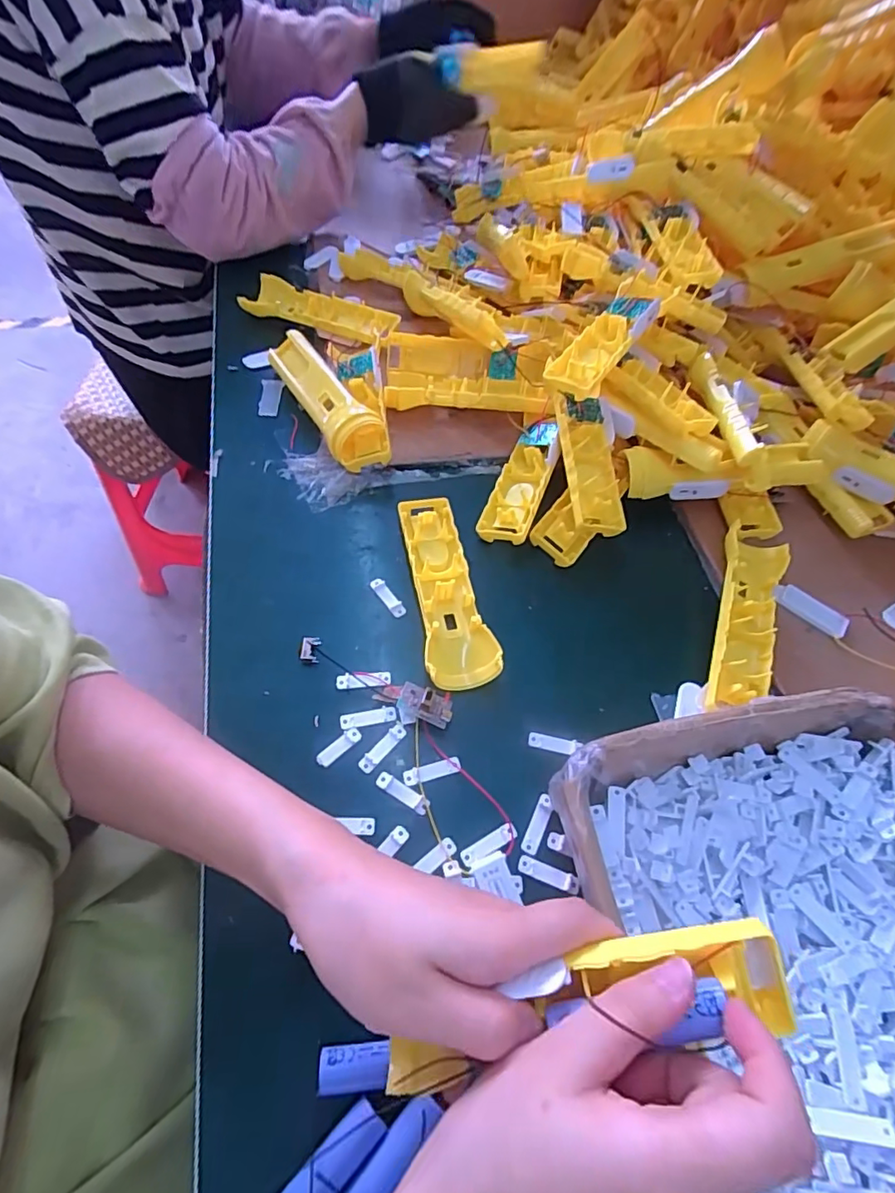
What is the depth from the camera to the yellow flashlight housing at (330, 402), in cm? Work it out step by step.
Opposite edges: (272, 349), (387, 464)
Real size across the view ≈ 14.7 cm
Size in the image = √((387 − 272)² + (464 − 349)²) = 163 px
Focal length ≈ 550 px
Distance = focal length × real size ÷ size in the image = 550 × 14.7 ÷ 163 = 49.6 cm
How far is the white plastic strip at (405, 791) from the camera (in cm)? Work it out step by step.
Opposite edges: (377, 776), (426, 809)
Real size across the view ≈ 3.7 cm
Size in the image = √((426 − 377)² + (809 − 776)²) = 59 px
Distance = focal length × real size ÷ size in the image = 550 × 3.7 ÷ 59 = 34.5 cm
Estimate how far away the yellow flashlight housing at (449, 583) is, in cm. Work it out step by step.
Opposite edges: (435, 498), (469, 690)
Real size across the view ≈ 14.6 cm
Size in the image = √((469 − 435)² + (690 − 498)²) = 195 px
Distance = focal length × real size ÷ size in the image = 550 × 14.6 ÷ 195 = 41.2 cm
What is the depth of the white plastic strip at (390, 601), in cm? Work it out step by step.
Opposite edges: (373, 580), (403, 616)
Real size across the view ≈ 3.6 cm
Size in the image = √((403 − 373)² + (616 − 580)²) = 47 px
Distance = focal length × real size ÷ size in the image = 550 × 3.6 ÷ 47 = 42.1 cm
